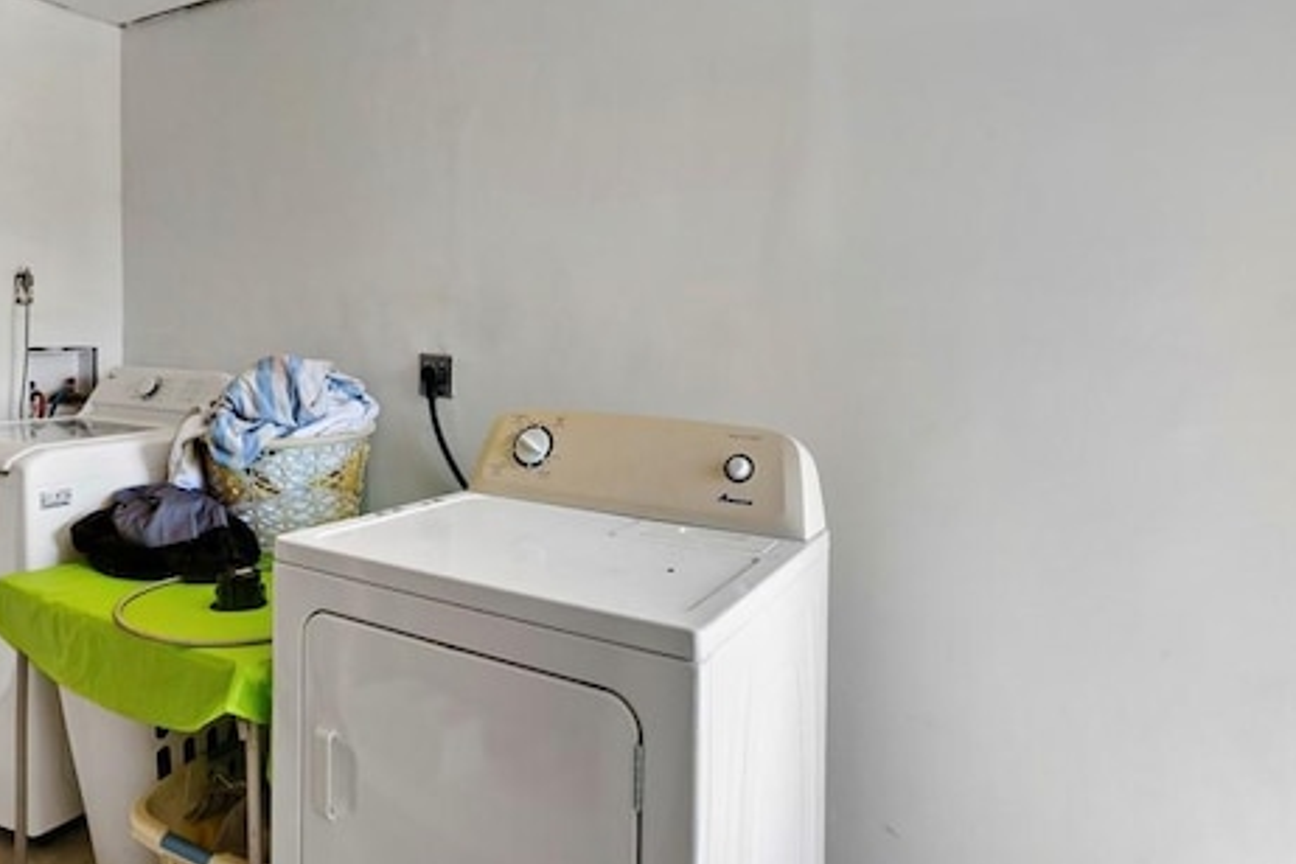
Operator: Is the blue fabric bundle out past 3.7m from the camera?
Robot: no
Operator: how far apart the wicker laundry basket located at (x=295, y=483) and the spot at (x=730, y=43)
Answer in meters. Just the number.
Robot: 1.53
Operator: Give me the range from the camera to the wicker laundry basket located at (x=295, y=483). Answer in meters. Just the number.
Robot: 2.64
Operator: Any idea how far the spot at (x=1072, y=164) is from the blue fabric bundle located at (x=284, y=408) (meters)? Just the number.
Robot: 1.91
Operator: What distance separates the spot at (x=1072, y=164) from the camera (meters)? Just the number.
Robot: 2.03
